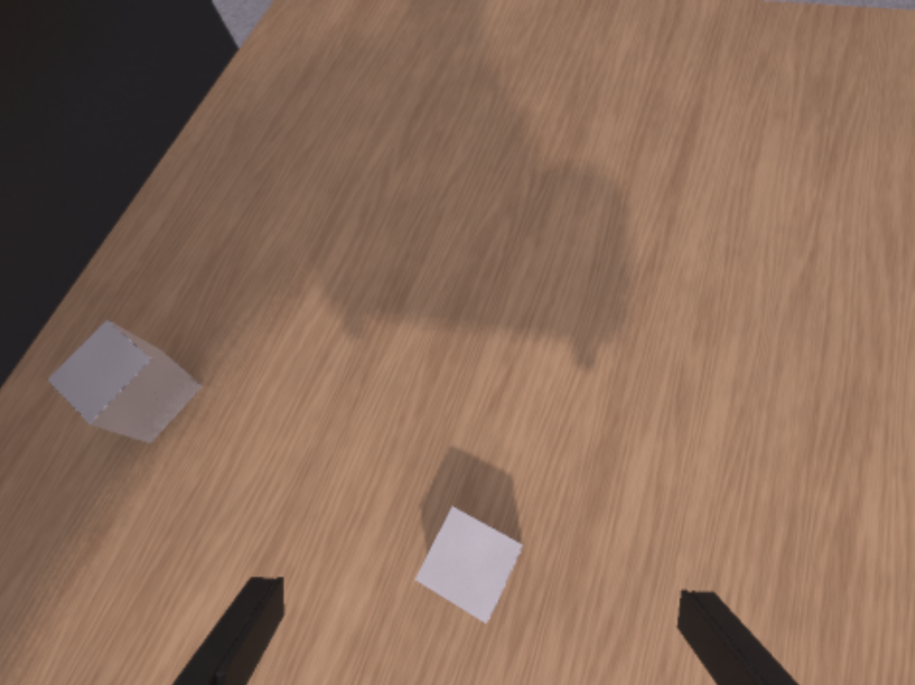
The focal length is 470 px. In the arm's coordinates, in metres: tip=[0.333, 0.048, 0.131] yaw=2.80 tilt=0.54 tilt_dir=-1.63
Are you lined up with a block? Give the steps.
Block: pixel (470, 564)
Where the gripper would land: (498, 585)
Gap right in the image ≈ -0.012 m
Gap up in the image ≈ 0.008 m
Image right, in the arm's axes = (cos(yaw), sin(yaw)) = (cos(2.80), sin(2.80)) = (-0.942, 0.335)
Image up, in the arm's axes = (-sin(yaw), cos(yaw)) = (-0.335, -0.942)
Move = gap right × image right + gap up × image up = -0.012 × (-0.942, 0.335) + 0.008 × (-0.335, -0.942) = (0.009, -0.012) m
Goal = tip + move = (0.333, 0.048) + (0.009, -0.012) = (0.342, 0.036) m
Length of the move = √(0.009² + (-0.012)²) = 0.015 m
Lined up (within 0.02 m)? 0.015 < 0.02, so yes
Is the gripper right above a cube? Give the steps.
Cube: pixel (124, 384)
Where the gripper would land: (498, 585)
Gap right in the image ≈ -0.210 m
Gap up in the image ≈ 0.097 m
Image right, in the arm's axes = (cos(yaw), sin(yaw)) = (cos(2.80), sin(2.80)) = (-0.942, 0.335)
Image up, in the arm's axes = (-sin(yaw), cos(yaw)) = (-0.335, -0.942)
Move = gap right × image right + gap up × image up = -0.210 × (-0.942, 0.335) + 0.097 × (-0.335, -0.942) = (0.165, -0.162) m
Goal = tip + move = (0.333, 0.048) + (0.165, -0.162) = (0.498, -0.114) m
Length of the move = √(0.165² + (-0.162)²) = 0.231 m
Lined up (within 0.02 m)? 0.231 ≥ 0.02, so no
